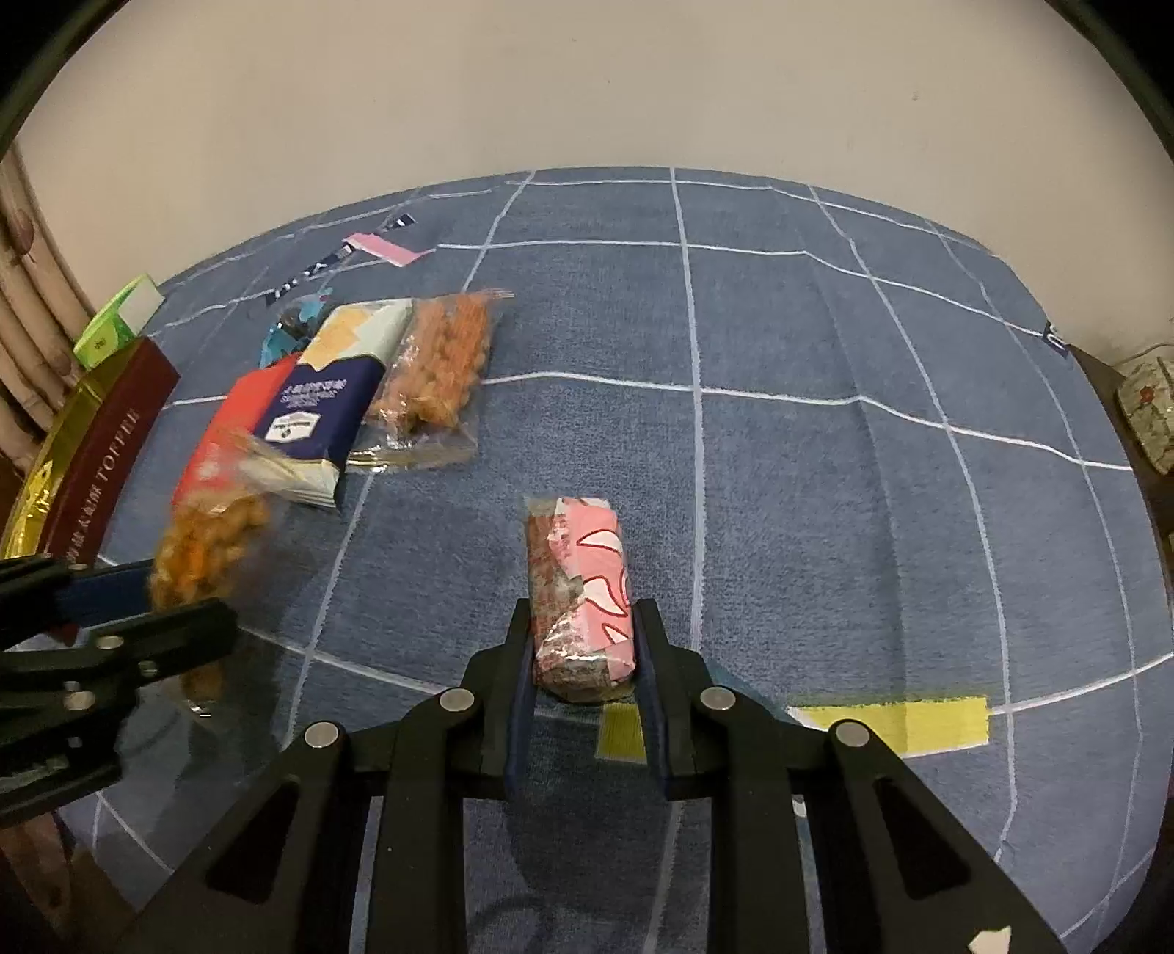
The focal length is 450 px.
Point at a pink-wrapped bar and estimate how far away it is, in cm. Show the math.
Pixel: (580, 588)
Opposite edges: (575, 498), (586, 703)
Span in the image = √((586 - 575)² + (703 - 498)²) = 205 px
Actual span ≈ 5.2 cm
Depth = focal length · actual span / span in the image = 450 · 5.2 / 205 = 11.4 cm
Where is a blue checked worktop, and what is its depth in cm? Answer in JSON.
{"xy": [808, 478], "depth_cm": 15.0}
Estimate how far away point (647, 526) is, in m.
0.147
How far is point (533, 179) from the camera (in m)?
0.324
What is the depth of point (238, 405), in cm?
18.6
